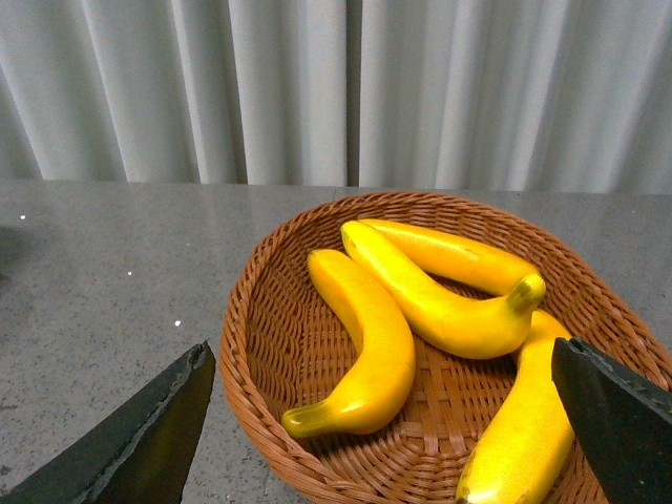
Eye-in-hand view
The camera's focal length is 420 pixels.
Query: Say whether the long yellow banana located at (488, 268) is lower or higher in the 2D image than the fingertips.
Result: higher
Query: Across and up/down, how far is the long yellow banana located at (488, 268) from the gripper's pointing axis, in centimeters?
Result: right: 11.5cm, down: 10.8cm
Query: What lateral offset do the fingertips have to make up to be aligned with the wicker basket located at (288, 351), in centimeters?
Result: left: 4.3cm
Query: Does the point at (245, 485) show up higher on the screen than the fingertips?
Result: no
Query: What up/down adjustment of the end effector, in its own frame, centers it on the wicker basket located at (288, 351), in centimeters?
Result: down: 13.9cm
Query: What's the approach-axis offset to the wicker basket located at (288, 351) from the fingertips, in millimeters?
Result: about 150mm
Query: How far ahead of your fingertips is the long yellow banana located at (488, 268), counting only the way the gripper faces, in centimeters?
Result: about 21.3cm
